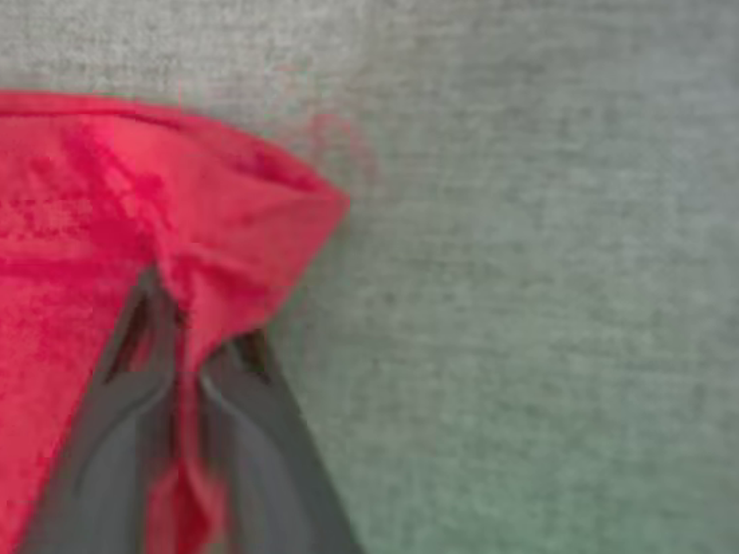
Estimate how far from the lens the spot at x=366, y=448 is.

~0.091 m

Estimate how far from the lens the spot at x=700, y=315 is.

~0.095 m

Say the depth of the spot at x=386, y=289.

~0.091 m

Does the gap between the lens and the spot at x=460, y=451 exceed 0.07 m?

yes

